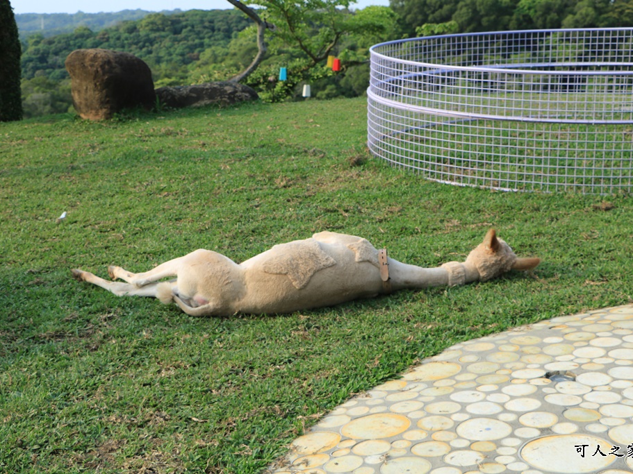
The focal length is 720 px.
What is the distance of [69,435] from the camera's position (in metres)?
3.07

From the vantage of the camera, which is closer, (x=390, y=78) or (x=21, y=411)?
(x=21, y=411)

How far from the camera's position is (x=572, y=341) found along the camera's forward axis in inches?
149

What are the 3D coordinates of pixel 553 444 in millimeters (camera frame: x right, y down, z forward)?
(900, 789, 2742)

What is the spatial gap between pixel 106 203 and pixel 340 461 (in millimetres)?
4860

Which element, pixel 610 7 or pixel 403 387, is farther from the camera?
pixel 610 7

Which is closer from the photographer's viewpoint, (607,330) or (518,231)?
(607,330)

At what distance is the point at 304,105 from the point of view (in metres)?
12.9

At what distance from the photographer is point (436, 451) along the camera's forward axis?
2.78 metres

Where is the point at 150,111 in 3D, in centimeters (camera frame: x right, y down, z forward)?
(-277, -210, 1199)

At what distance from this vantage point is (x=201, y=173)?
313 inches

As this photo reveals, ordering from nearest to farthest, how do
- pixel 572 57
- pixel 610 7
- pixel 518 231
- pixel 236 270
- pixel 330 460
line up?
1. pixel 330 460
2. pixel 236 270
3. pixel 518 231
4. pixel 572 57
5. pixel 610 7

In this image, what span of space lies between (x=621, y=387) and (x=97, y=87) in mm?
9804

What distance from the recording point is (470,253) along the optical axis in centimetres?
484

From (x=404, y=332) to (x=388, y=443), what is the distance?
1195mm

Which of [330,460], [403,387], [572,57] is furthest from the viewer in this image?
[572,57]

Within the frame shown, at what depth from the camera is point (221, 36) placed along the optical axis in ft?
98.1

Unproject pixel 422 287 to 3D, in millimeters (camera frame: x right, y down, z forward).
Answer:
(683, 328, 4658)

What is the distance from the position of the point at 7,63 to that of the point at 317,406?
12.0 meters

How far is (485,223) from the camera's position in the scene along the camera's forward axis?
6055 mm

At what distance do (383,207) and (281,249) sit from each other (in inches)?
95.2

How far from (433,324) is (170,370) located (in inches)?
59.0

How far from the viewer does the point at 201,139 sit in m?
9.75
